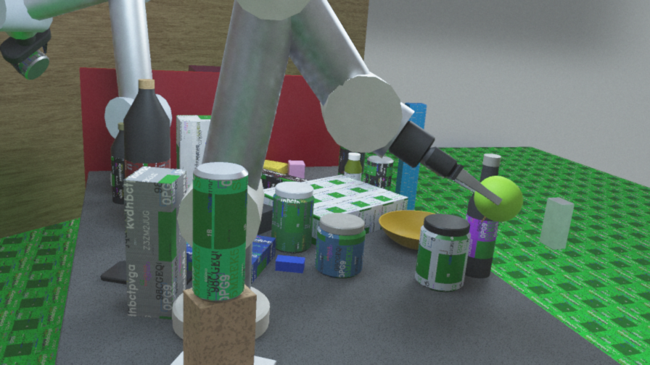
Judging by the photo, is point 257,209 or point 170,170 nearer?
point 257,209

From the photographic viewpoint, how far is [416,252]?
1.159 meters

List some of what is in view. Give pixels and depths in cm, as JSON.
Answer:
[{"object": "cube", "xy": [296, 169], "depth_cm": 161.1}, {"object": "can", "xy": [219, 231], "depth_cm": 53.8}, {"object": "jar", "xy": [339, 245], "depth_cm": 99.2}, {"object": "block", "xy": [289, 263], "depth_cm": 102.3}]

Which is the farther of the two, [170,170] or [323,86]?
[170,170]

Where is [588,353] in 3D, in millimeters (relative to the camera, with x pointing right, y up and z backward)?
(391, -254, -833)

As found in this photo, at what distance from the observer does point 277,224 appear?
1097mm

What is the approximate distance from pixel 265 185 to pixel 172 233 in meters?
0.701

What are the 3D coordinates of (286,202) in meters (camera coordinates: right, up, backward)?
(-0.074, -0.038, -1.075)

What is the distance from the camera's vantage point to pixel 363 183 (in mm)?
1398

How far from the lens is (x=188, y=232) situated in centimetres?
73.6

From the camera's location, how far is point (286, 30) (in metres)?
0.700

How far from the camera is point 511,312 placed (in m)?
0.939

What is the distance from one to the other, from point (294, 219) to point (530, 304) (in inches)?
17.78

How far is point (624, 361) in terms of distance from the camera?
246.3cm

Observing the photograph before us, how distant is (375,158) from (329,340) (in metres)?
0.664

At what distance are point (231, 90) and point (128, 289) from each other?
0.346 m

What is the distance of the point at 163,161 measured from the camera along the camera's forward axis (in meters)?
1.110
